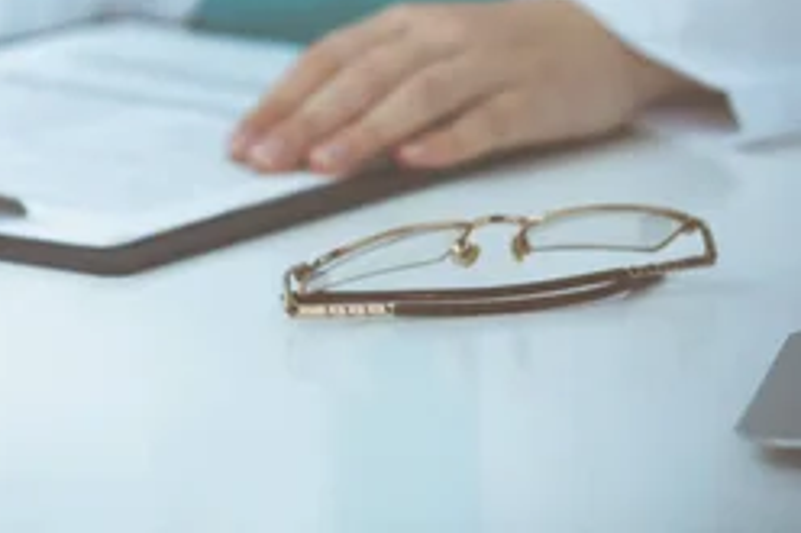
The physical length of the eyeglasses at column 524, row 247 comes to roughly 0.13 m.
